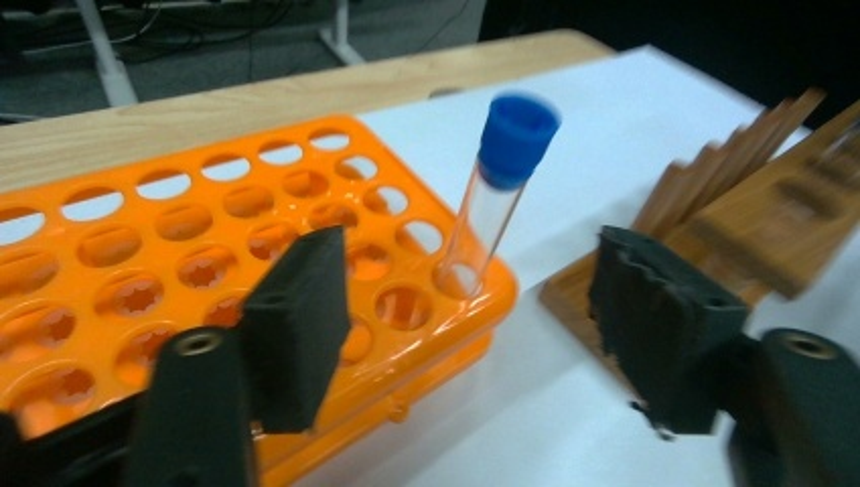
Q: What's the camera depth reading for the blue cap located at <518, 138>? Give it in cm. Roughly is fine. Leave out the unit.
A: 10
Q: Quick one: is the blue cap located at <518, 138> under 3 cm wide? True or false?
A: true
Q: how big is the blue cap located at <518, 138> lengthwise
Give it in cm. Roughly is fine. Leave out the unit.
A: 2
